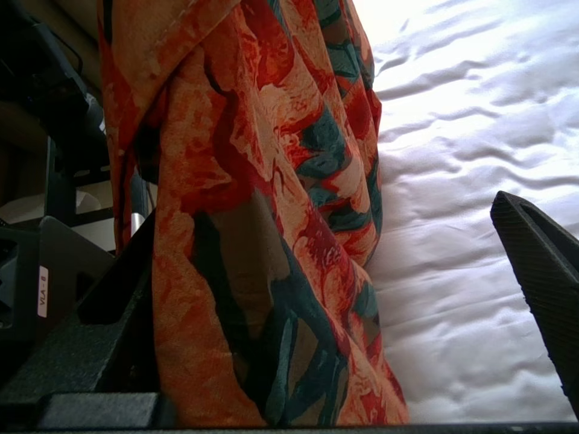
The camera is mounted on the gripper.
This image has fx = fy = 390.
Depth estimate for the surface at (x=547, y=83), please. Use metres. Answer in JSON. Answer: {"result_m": 0.468}
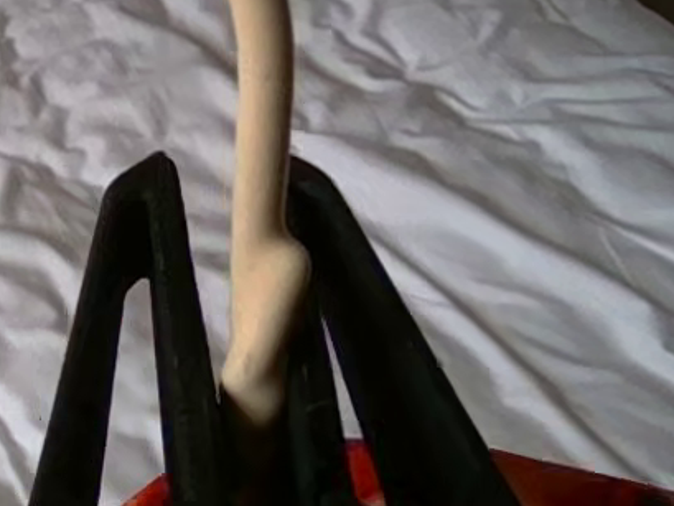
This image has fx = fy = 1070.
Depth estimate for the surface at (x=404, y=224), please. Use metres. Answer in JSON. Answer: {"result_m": 0.646}
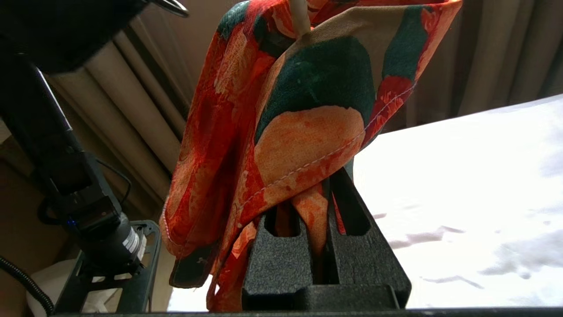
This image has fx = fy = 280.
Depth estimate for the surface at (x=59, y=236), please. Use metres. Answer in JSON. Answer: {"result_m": 1.434}
